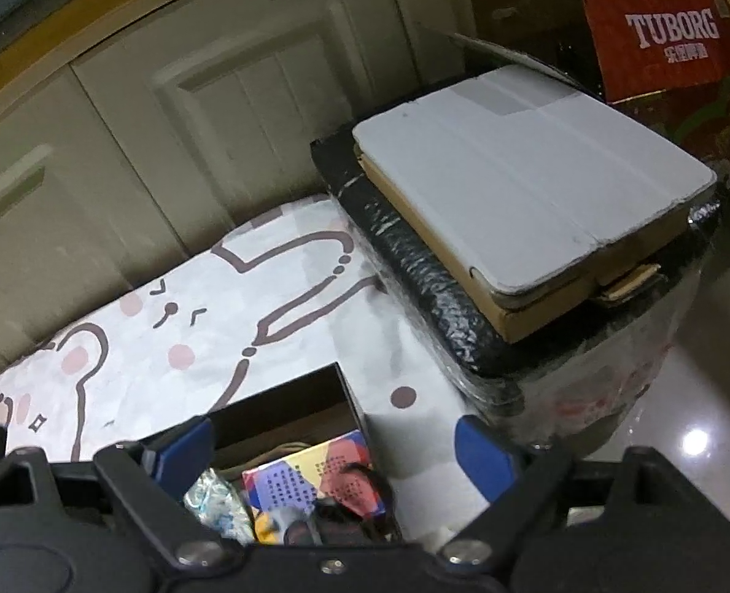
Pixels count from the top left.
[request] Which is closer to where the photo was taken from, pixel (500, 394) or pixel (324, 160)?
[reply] Pixel (500, 394)
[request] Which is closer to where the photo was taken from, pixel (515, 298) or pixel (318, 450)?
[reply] Pixel (515, 298)
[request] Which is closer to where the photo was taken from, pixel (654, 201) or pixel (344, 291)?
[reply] Pixel (654, 201)
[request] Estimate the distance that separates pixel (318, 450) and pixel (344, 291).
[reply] About 0.174 meters
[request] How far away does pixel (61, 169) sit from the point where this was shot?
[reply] About 0.422 meters
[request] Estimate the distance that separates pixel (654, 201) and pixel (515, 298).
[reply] About 0.116 meters
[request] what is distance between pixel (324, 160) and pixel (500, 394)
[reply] About 0.308 meters
